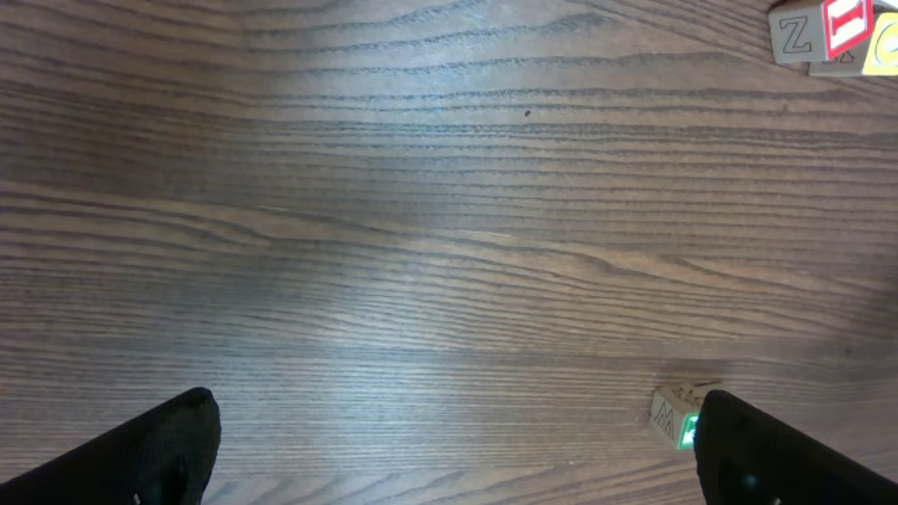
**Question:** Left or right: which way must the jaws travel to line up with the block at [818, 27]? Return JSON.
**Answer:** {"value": "right"}

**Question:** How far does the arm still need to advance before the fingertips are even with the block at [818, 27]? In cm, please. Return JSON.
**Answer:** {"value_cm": 18.5}

